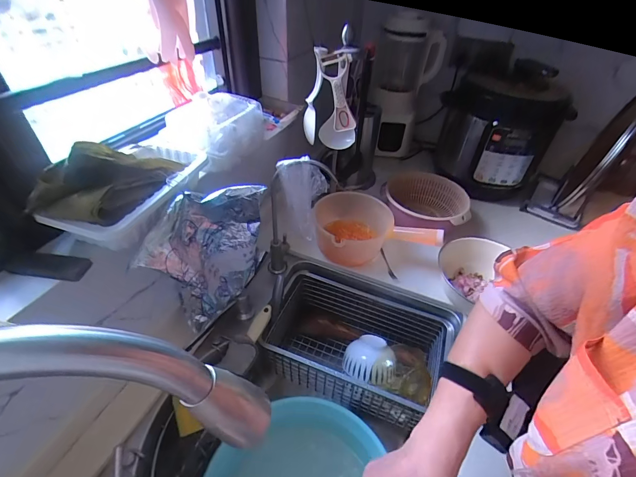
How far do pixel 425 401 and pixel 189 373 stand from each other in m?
0.542

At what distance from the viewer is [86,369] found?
0.584 feet

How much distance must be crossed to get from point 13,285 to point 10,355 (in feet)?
0.984

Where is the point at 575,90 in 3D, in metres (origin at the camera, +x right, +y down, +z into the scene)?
(0.673, -0.387, 0.845)

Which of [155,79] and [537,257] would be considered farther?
[155,79]

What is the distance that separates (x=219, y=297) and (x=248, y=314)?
4.33 inches

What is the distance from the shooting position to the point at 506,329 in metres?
0.374

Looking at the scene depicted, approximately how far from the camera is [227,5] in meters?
0.625

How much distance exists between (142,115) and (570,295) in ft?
2.727

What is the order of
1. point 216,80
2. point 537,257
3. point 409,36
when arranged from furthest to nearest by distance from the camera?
point 409,36 > point 216,80 > point 537,257

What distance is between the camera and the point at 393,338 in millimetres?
799

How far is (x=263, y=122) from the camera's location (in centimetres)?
64.3

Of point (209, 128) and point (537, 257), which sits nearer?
point (537, 257)

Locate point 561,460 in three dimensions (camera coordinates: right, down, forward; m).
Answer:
(0.183, 0.167, 0.243)

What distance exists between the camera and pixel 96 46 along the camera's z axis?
0.588 metres

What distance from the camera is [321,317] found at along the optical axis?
0.820 m

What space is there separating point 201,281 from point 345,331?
0.429 meters

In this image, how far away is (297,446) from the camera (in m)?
0.608

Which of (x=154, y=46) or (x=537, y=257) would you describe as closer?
(x=537, y=257)

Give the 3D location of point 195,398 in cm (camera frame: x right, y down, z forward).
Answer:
(-8.9, 11.6, 23.5)

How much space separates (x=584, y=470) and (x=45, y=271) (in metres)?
0.558

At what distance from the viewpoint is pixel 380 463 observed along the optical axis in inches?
14.14

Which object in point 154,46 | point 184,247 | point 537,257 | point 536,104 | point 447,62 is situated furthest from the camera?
point 447,62
